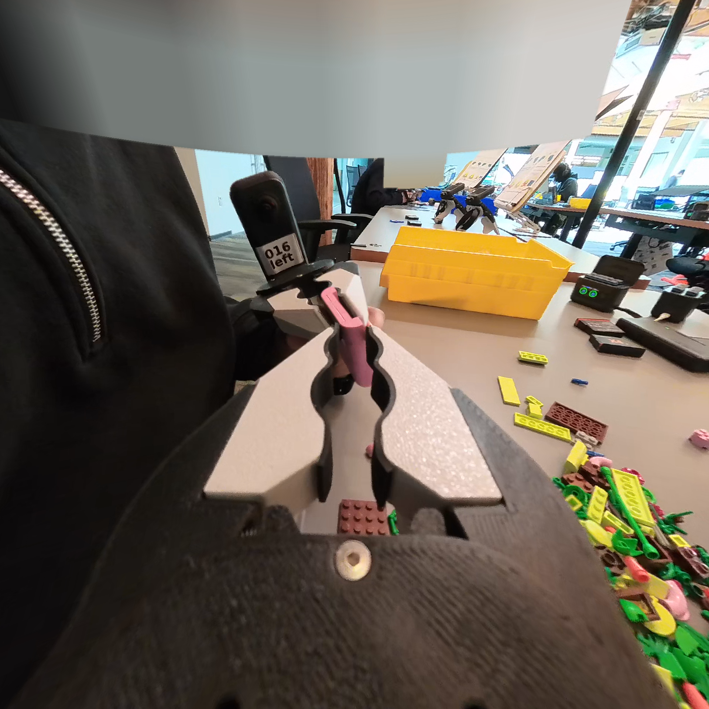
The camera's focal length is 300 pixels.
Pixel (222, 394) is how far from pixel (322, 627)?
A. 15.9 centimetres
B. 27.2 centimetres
B
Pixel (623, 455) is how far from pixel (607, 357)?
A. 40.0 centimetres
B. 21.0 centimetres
B
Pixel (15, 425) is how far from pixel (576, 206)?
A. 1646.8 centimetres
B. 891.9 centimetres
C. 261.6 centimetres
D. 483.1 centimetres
D
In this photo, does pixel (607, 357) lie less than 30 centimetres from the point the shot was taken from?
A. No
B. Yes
A
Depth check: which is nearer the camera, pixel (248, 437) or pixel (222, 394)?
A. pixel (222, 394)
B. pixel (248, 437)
B
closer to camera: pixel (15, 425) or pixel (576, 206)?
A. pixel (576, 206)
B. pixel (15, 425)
B
